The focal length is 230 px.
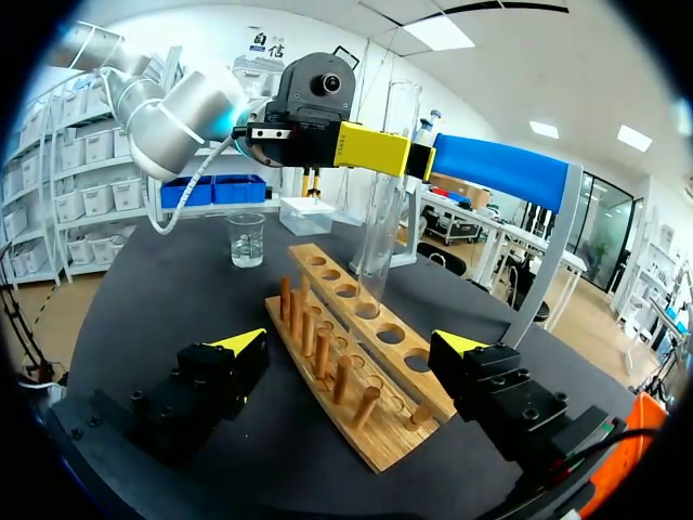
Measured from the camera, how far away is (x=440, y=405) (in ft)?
0.342

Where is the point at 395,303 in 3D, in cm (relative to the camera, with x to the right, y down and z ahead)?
(6.9, 7.9, 34.4)

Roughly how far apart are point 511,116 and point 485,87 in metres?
1.219

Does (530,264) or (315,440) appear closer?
(315,440)

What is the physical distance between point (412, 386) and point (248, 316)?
8.69 inches

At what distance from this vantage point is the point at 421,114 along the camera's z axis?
2877mm

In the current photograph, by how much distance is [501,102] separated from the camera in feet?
8.505

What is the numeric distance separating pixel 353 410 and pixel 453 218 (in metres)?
3.236

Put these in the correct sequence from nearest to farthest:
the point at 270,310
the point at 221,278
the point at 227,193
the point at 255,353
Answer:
the point at 255,353 → the point at 270,310 → the point at 221,278 → the point at 227,193

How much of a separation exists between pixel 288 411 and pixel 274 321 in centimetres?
11.4

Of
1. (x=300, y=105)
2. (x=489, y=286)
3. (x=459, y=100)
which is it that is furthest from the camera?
(x=459, y=100)

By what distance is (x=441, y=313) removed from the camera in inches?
13.08

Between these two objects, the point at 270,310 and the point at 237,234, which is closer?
the point at 270,310

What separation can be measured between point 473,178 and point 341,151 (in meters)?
0.227

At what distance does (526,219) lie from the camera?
4221 millimetres

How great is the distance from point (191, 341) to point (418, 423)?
244 mm

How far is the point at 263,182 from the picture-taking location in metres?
1.716

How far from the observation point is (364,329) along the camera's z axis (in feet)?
0.529

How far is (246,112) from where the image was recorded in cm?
21.7

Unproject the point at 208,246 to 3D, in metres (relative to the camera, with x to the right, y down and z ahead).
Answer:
(-0.298, -0.014, 0.411)

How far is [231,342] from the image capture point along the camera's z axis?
8.1 cm

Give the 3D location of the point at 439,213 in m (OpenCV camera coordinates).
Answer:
(1.298, -0.577, 3.172)

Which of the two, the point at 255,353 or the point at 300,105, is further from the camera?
the point at 300,105
